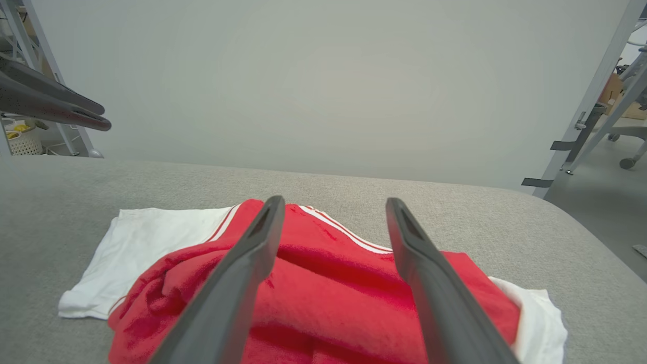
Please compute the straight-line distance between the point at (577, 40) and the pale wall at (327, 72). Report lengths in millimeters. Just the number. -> 438
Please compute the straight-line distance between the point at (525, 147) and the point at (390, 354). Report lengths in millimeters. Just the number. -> 561
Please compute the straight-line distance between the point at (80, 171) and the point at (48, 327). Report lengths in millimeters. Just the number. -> 294
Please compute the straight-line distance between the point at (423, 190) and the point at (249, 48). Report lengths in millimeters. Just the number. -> 425
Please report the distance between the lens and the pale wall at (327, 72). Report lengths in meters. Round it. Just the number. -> 0.50
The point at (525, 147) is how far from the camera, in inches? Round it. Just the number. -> 20
